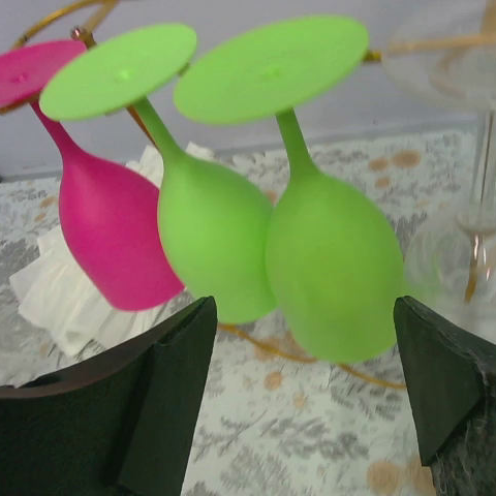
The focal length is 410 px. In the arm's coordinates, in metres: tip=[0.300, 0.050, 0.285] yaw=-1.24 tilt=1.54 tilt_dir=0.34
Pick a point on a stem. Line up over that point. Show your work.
Stem: at (302, 165)
Where the gripper would land: (386, 458)
Error right in the picture ≈ 0.001 m
Error up in the picture ≈ 0.066 m
Picture right, in the arm's axes = (cos(yaw), sin(yaw)) = (cos(-1.24), sin(-1.24)) = (0.325, -0.946)
Picture up, in the arm's axes = (-sin(yaw), cos(yaw)) = (0.946, 0.325)
Move = error right · picture right + error up · picture up = 0.001 · (0.325, -0.946) + 0.066 · (0.946, 0.325) = (0.063, 0.021) m
Target = tip + move = (0.300, 0.050) + (0.063, 0.021) = (0.363, 0.071) m
Length of the move = √(0.063² + 0.021²) = 0.066 m
Lined up before the move (within 0.02 m)? 0.066 ≥ 0.02, so no
